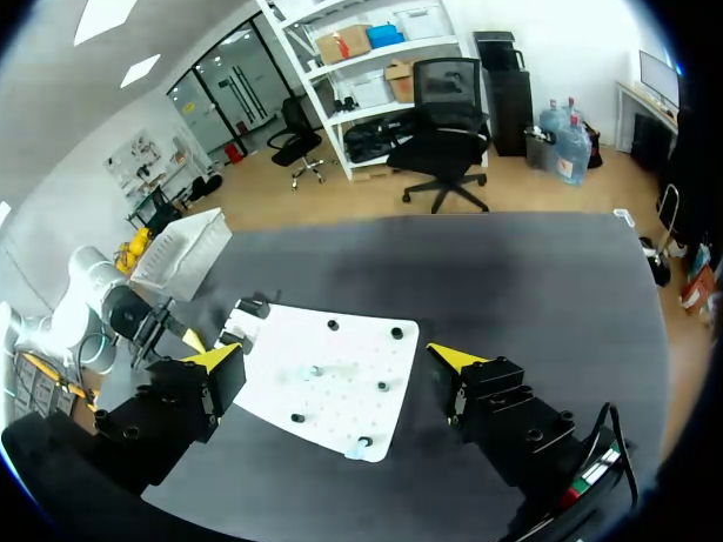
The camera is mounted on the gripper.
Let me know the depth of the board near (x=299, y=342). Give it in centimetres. 30.3 centimetres
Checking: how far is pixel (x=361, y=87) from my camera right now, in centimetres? 136.8 centimetres
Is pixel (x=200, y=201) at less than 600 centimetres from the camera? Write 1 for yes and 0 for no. 1
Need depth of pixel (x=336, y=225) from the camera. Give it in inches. 17.6 inches
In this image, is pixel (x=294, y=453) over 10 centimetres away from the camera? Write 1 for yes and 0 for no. 1
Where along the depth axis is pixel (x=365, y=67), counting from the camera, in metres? 1.532 metres
